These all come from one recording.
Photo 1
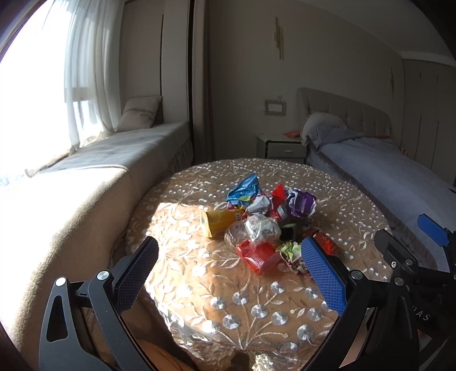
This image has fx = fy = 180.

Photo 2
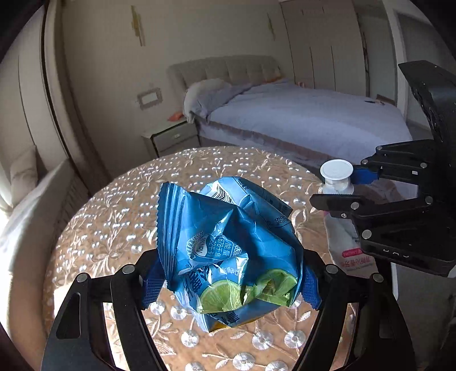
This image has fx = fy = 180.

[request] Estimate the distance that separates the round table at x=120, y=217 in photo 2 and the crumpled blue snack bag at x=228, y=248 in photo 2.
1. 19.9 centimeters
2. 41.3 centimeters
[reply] 2
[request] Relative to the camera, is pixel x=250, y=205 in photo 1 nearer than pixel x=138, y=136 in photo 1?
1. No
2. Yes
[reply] 2
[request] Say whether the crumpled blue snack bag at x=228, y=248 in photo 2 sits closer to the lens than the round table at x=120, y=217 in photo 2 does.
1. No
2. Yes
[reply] 2
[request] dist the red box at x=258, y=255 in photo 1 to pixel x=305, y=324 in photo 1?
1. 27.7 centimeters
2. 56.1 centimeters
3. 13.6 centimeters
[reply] 3
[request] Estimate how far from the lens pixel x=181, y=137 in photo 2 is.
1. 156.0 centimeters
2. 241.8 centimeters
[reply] 1
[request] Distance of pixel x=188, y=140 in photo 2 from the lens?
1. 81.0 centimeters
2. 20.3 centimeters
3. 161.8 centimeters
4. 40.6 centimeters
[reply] 3
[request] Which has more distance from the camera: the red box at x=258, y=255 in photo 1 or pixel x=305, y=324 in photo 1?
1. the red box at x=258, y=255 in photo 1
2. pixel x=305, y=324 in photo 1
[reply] 1
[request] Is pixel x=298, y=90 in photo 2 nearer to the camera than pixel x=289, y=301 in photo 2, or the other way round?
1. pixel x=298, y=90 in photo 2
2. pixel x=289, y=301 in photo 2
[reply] 2
